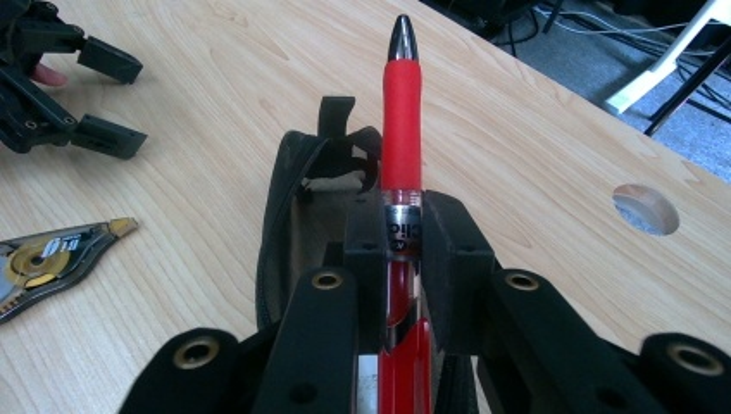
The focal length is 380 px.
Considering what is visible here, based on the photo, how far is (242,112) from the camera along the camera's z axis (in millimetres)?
313

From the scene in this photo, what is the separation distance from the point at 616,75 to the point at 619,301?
5.212 ft

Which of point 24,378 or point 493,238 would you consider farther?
point 493,238

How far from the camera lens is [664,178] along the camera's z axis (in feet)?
1.015

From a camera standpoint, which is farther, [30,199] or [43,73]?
[43,73]

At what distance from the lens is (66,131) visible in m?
0.230

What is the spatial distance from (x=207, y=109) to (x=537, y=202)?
0.901 ft

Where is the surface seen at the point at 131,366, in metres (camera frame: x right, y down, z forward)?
(-0.123, 0.084, 0.196)

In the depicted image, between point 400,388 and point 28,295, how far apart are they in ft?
0.738

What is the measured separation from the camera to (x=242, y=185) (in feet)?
0.887

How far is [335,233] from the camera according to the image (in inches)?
9.93

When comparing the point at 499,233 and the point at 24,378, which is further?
the point at 499,233

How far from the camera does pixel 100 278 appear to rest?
0.728 feet

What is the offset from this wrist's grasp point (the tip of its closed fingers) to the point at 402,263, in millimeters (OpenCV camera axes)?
(2, 7, -7)

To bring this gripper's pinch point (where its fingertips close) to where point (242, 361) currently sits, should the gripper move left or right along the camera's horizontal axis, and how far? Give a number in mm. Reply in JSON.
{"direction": "left", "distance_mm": 29}

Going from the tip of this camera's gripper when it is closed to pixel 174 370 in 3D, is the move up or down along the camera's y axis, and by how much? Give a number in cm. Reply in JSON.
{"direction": "down", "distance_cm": 1.6}

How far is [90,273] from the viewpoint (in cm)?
22.3

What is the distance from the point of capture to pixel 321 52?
37.2 cm

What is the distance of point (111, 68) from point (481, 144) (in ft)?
1.031

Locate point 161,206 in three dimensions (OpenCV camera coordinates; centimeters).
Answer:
(-13.9, -0.1, 25.4)

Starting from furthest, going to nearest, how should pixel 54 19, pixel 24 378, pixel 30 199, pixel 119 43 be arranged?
pixel 119 43, pixel 54 19, pixel 30 199, pixel 24 378

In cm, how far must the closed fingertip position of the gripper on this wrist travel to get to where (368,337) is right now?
3.7

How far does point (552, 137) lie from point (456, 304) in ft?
0.985

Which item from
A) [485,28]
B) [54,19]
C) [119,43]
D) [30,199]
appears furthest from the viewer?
[485,28]

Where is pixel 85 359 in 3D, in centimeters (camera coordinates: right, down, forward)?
(-14.7, 8.0, 19.6)

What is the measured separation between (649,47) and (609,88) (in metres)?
0.401

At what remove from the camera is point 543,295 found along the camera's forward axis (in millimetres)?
69
